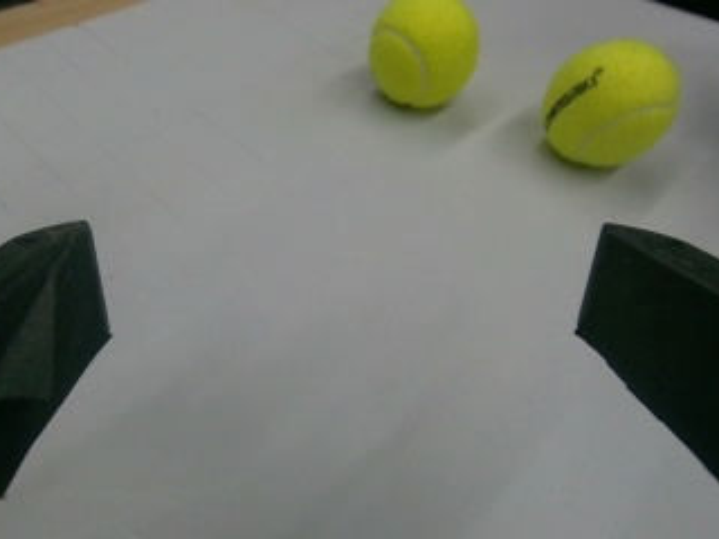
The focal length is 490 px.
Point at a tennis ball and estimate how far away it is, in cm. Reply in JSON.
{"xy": [610, 102], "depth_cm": 24.3}
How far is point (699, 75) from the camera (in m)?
0.359
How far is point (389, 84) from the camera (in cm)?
29.2
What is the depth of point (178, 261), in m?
0.229
